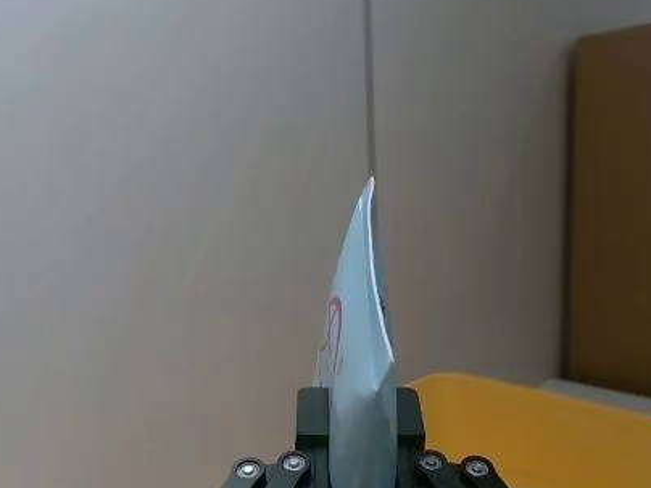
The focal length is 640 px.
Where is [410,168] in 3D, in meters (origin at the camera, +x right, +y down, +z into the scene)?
(0.089, -0.079, 0.672)

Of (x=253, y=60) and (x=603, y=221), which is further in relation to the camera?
(x=603, y=221)

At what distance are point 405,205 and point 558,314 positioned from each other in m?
0.424

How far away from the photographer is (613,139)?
89.3 cm

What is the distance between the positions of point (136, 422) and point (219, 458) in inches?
3.53

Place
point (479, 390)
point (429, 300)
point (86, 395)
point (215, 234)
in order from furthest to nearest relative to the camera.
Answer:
point (429, 300)
point (479, 390)
point (215, 234)
point (86, 395)

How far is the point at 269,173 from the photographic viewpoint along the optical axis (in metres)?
0.533

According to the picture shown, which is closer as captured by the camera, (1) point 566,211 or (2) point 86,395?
(2) point 86,395

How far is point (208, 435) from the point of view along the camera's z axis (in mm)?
502

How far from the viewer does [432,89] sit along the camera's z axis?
0.691m

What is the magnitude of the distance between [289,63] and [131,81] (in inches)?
5.94

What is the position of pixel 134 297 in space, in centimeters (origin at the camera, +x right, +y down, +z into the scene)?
(-13.4, 3.8, 44.7)

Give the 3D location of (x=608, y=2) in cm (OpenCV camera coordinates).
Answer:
(43.8, -37.3, 99.5)

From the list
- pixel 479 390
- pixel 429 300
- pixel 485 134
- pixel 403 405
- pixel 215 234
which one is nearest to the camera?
pixel 403 405

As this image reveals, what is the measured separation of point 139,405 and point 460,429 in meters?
0.359

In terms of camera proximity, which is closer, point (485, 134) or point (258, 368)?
point (258, 368)

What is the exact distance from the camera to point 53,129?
40.0 centimetres

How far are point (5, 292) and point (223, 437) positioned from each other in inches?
8.36

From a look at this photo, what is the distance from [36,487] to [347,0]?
468mm

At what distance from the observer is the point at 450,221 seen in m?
0.732

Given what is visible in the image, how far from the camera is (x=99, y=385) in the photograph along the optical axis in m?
0.431

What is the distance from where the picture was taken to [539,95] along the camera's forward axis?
0.860m

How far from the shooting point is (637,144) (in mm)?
870
